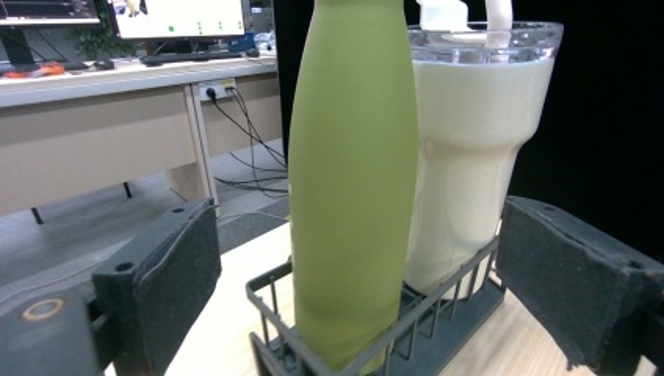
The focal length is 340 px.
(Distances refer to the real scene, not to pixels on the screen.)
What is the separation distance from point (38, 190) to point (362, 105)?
1.493 meters

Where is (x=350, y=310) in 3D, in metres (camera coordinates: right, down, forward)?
(0.010, 0.067, 0.186)

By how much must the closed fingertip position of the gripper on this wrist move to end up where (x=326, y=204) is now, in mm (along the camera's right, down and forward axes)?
(-12, 0, 46)

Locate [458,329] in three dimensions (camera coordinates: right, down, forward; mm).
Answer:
(111, 124, 297)

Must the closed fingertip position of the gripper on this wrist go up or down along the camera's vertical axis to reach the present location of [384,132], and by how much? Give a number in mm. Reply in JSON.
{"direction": "up", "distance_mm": 32}

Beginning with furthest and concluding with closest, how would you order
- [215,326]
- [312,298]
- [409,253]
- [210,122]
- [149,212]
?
[149,212] > [210,122] > [215,326] > [409,253] > [312,298]

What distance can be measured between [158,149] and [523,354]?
1490 mm

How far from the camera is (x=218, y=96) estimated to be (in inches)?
59.34

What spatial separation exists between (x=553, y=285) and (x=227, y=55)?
177.1 centimetres

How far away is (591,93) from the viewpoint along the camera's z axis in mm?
750

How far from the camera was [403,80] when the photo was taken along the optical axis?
14.7 centimetres

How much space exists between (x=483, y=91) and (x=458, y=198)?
0.251 ft

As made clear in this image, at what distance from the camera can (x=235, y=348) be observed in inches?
11.88

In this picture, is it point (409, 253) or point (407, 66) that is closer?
point (407, 66)

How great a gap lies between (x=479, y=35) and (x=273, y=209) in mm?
1644

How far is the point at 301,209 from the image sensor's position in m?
0.172

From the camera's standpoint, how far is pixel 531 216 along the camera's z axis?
86mm

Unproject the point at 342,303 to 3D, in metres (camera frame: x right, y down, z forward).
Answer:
(0.005, 0.062, 0.183)

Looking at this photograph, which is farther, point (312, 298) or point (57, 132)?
point (57, 132)

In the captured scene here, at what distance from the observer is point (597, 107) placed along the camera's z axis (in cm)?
74.8

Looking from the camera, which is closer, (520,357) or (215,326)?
(520,357)

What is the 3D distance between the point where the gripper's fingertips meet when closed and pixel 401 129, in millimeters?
55

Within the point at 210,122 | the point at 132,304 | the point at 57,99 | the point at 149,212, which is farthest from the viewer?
the point at 149,212

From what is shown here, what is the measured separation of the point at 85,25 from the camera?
146.8 cm

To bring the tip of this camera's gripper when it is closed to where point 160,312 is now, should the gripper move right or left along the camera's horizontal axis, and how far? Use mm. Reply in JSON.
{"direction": "left", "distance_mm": 45}

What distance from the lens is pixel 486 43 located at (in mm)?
185

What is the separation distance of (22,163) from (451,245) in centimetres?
144.5
